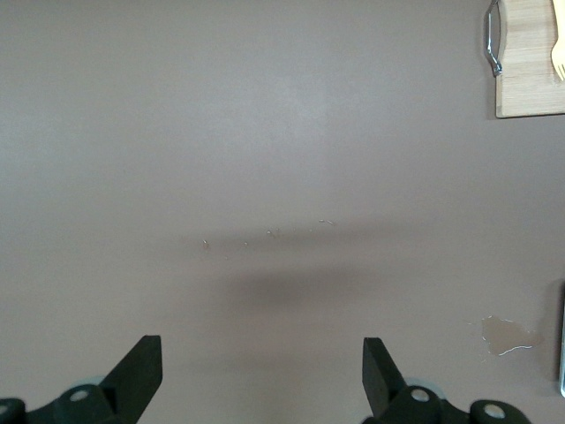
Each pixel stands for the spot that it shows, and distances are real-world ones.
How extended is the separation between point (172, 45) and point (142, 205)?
0.803 ft

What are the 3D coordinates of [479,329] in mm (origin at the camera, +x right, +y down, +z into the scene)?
(319, 187, 556)

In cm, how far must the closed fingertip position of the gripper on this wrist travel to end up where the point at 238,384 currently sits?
48.0

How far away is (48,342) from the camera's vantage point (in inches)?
22.78

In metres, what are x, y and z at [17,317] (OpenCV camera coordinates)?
(-0.453, 0.172, 0.573)

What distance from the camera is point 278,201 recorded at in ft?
1.747

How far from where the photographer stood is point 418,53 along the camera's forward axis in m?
0.494

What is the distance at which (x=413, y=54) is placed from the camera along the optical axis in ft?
1.623

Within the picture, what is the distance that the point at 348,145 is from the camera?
517 mm

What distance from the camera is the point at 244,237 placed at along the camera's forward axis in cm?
54.2

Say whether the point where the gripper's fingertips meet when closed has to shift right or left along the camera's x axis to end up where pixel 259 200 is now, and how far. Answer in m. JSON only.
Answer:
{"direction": "left", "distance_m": 0.029}

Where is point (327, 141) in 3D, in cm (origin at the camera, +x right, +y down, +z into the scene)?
(6.4, -11.2, 51.6)

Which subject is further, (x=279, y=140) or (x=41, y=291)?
(x=41, y=291)

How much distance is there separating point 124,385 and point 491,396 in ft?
2.158

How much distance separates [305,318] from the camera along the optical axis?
1.839 ft

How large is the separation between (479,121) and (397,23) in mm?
188

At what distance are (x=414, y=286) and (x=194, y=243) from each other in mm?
359

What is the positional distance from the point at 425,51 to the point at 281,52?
0.691ft

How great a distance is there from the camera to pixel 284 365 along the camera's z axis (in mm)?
574

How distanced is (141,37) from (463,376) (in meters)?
0.741

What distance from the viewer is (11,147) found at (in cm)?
52.9

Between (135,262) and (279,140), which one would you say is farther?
(135,262)

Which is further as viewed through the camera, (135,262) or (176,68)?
(135,262)

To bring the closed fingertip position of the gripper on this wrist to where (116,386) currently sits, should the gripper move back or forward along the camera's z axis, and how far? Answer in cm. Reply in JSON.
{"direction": "back", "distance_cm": 5.0}

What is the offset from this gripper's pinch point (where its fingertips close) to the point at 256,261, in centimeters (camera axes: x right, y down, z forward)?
(-3.6, 1.1, 38.4)
